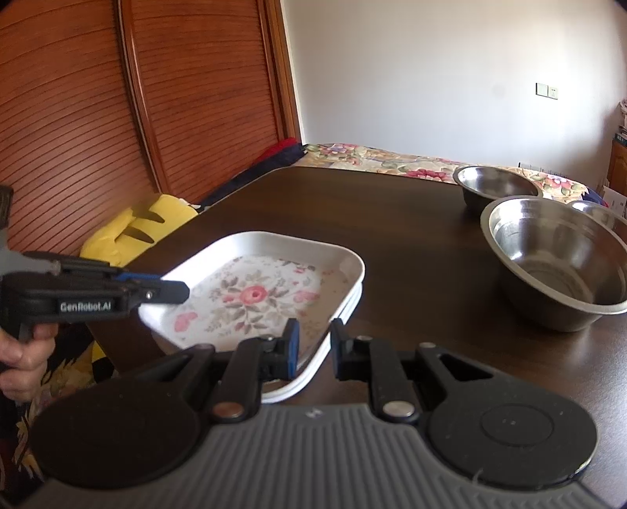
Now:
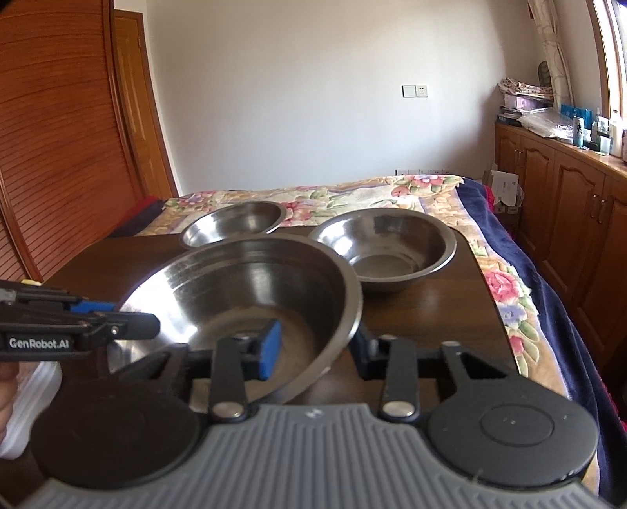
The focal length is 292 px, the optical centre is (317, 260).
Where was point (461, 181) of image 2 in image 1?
[585, 190]
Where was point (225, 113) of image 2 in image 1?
[362, 73]
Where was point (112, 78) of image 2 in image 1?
[262, 17]
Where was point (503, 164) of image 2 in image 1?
[614, 182]
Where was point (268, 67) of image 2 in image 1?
[409, 37]
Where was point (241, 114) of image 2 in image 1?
[378, 76]
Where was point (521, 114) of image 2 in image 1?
out of view
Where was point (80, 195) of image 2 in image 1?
[223, 123]
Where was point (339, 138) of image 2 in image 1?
[472, 120]
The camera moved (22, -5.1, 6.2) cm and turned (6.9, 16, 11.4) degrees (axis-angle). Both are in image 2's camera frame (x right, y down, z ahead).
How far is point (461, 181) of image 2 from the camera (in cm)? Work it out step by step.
Same point in image 1: (585, 190)
Lens distortion: too large to triangulate
Estimated depth ≈ 108.8 cm
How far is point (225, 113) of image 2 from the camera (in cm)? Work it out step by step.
Same point in image 1: (362, 73)
Lens distortion: too large to triangulate
Estimated depth ≈ 184.1 cm
